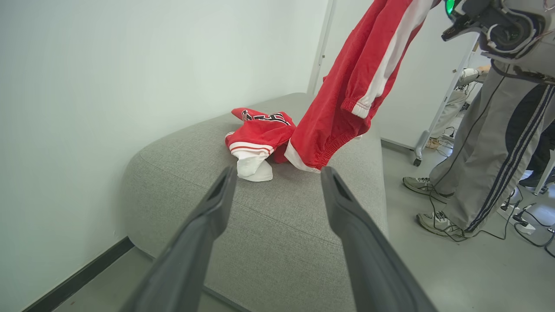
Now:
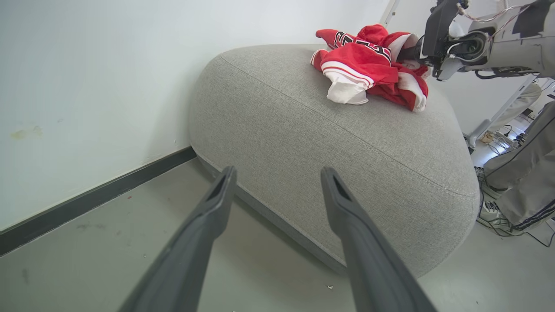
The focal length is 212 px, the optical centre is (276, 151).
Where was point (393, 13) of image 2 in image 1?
[323, 55]
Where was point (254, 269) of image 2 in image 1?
out of view
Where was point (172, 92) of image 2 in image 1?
[100, 193]
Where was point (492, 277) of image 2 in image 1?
[454, 288]
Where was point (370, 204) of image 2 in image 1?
[286, 274]
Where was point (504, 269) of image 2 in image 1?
[465, 277]
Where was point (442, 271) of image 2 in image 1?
hidden
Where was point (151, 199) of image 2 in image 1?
[96, 300]
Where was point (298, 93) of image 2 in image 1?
[209, 181]
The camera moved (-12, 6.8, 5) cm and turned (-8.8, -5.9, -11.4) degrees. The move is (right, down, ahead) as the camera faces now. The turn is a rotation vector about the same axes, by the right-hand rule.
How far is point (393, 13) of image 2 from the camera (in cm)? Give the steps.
Same point in image 1: (323, 55)
Lens distortion: too large to triangulate
Depth ≈ 124.4 cm
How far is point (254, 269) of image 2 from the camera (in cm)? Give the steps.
Same point in image 1: out of view, so can't triangulate
Depth ≈ 43.4 cm
